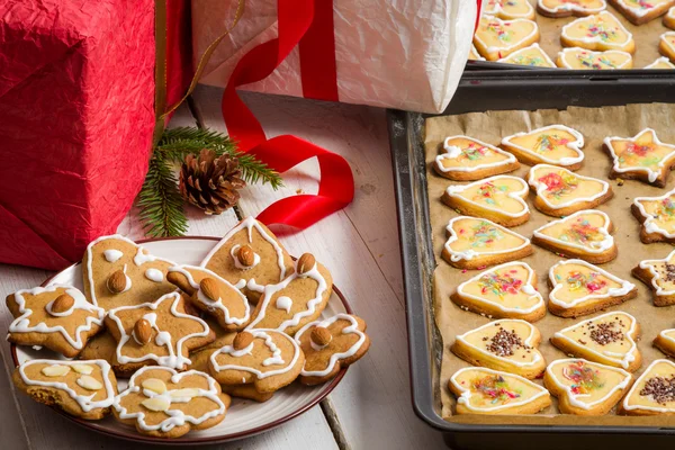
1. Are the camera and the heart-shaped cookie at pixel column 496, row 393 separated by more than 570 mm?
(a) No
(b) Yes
b
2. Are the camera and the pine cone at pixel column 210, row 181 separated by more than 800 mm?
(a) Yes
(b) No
a
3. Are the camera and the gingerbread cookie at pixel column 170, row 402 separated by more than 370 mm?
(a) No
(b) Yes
b
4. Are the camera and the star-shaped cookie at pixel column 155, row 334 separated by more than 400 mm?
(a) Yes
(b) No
a
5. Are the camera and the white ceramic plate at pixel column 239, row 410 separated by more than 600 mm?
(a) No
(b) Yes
b
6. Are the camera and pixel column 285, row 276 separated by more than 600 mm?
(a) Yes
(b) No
a
